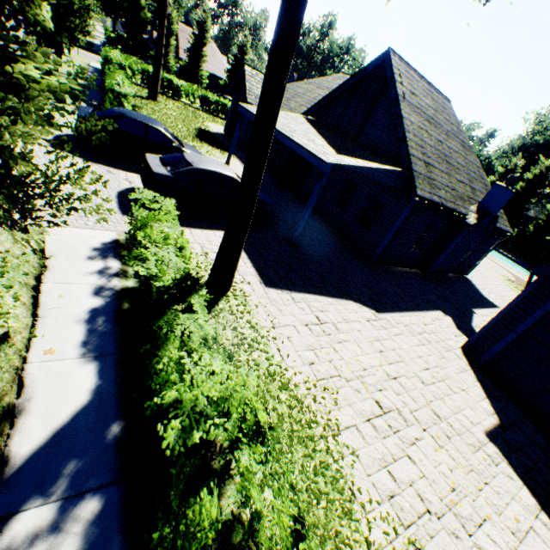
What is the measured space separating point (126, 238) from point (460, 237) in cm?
1435

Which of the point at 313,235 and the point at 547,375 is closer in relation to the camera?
the point at 547,375

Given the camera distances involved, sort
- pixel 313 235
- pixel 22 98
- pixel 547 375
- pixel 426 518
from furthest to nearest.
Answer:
pixel 313 235, pixel 547 375, pixel 426 518, pixel 22 98

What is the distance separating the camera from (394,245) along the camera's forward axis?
12531mm

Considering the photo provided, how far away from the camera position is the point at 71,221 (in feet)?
21.6

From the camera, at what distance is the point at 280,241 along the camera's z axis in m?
10.7

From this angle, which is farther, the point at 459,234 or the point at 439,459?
the point at 459,234

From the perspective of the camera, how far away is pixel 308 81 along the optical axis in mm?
22297

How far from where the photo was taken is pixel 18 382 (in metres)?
3.53

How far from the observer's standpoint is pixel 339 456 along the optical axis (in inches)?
180

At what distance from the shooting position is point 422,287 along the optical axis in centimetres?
1298

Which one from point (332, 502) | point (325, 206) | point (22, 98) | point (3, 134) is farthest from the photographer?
point (325, 206)

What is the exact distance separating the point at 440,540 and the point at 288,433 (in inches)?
107

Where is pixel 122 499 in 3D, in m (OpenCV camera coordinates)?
(-1.69, 2.49, 3.05)

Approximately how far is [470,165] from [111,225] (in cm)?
1730

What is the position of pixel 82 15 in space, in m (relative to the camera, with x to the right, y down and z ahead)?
(-11.97, -16.20, 17.14)

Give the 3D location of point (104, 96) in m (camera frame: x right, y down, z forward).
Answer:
(-8.65, -9.04, 13.95)

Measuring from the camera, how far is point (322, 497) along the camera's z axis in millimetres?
3984

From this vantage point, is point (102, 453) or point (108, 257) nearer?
point (102, 453)

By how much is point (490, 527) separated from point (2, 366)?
25.8 ft

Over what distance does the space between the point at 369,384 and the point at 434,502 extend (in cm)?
217

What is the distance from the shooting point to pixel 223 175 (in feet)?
30.5

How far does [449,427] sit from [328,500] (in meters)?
3.90
